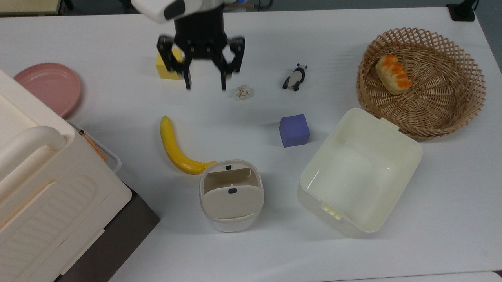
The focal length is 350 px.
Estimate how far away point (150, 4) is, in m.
0.435
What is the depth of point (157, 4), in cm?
43.3
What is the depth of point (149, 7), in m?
0.434
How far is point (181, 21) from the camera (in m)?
0.495
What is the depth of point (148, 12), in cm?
43.8
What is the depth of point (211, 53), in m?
0.553
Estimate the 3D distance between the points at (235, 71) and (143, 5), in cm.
19.4
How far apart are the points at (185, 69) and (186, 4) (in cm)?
15.2
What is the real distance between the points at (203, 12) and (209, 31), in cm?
2.8
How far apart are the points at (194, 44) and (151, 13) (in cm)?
12.0
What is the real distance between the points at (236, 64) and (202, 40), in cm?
8.2
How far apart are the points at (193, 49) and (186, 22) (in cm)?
5.9
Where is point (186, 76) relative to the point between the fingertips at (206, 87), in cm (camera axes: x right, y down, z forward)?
-2.9, -1.4, -3.4
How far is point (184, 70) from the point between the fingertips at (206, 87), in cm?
5.9
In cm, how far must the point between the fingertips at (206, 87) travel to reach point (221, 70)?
6.1
